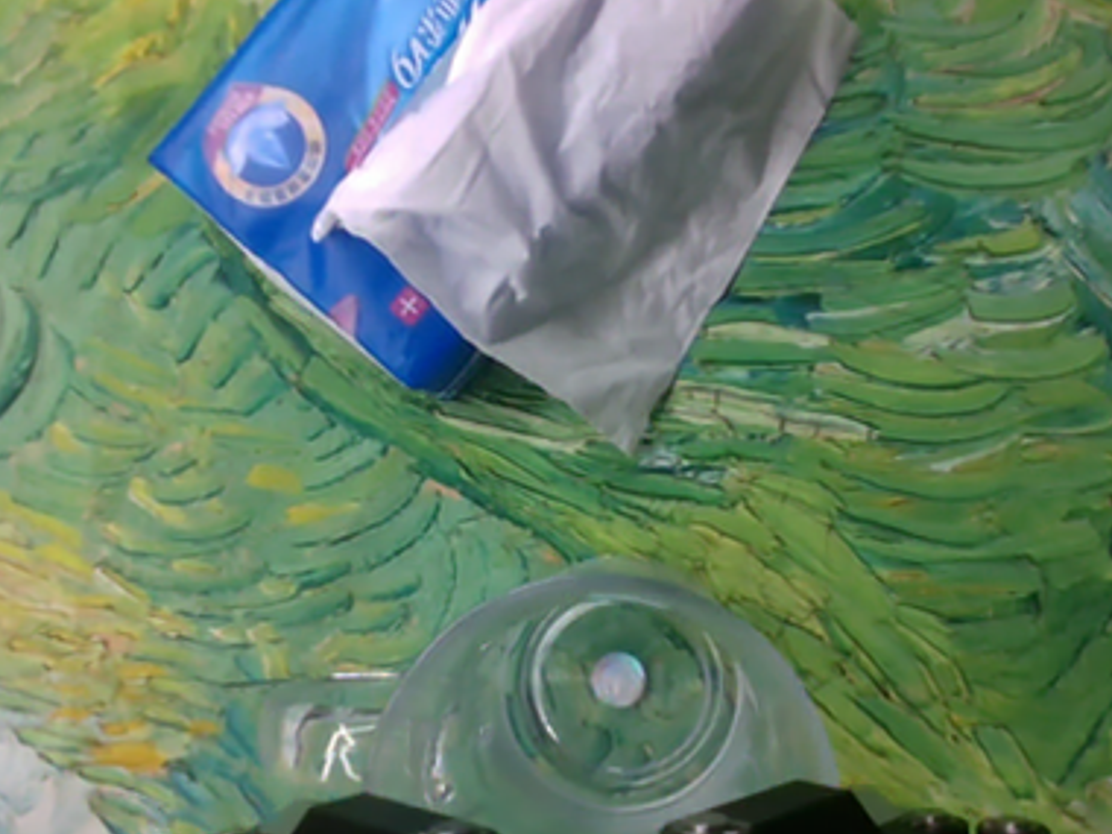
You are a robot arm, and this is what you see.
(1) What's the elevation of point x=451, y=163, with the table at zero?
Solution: 6.2 cm.
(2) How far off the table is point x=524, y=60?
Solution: 5.8 cm.
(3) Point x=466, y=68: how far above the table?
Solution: 5.8 cm.
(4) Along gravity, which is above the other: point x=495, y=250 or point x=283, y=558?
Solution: Point x=495, y=250.
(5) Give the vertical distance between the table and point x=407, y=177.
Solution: 6.3 cm.
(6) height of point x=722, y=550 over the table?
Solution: 0.0 cm.
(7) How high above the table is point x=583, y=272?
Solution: 2.8 cm.
